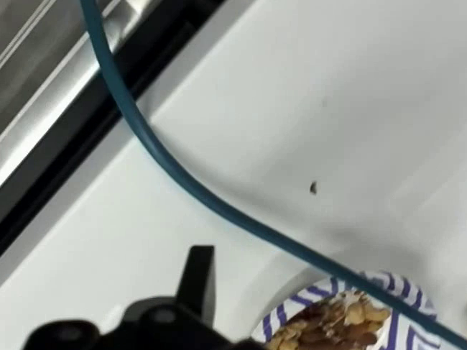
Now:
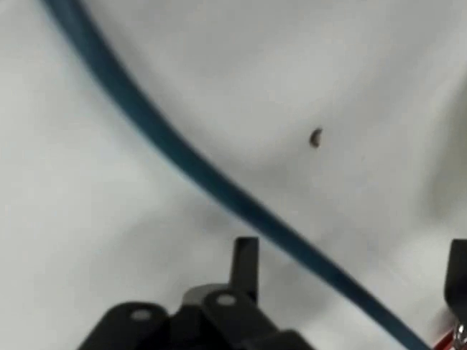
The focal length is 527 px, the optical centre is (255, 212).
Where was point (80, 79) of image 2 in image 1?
[162, 177]
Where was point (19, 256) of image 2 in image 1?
[143, 275]
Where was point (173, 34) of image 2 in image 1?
[207, 146]
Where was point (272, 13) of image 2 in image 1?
[264, 124]
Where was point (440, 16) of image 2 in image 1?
[384, 100]
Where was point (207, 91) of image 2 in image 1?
[234, 172]
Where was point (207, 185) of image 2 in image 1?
[240, 225]
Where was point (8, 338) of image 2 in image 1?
hidden
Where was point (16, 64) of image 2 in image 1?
[130, 176]
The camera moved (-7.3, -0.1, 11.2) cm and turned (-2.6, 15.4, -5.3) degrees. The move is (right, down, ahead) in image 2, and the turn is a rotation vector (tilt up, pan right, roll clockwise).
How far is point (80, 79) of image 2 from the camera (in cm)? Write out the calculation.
In image 1: (162, 177)
Lens distortion: small
With the camera's turn undone = (162, 177) rotated by (2.6, -15.4, 5.3) degrees = (9, 132)
Shift in x = 9 − 80 = -71 px
Pixels from centre = 9 − 255 = -246 px
Depth = (focal length × move right − pixels from centre × move ahead) ÷ shift = (527 × (-7.3) − (-246) × 11.2) ÷ (-71) = (-3847.1 − (-2755.2)) ÷ (-71) = -1091.9 ÷ (-71) = 15.4 cm
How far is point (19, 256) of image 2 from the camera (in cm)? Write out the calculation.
In image 1: (143, 275)
Lens distortion: small
With the camera's turn undone = (143, 275) rotated by (2.6, -15.4, 5.3) degrees = (-22, 237)
Shift in x = -22 − 19 = -41 px
Pixels from centre = -22 − 255 = -277 px
Depth = (focal length × move right − pixels from centre × move ahead) ÷ shift = (527 × (-7.3) − (-277) × 11.2) ÷ (-41) = (-3847.1 − (-3102.4)) ÷ (-41) = -744.7 ÷ (-41) = 18.2 cm
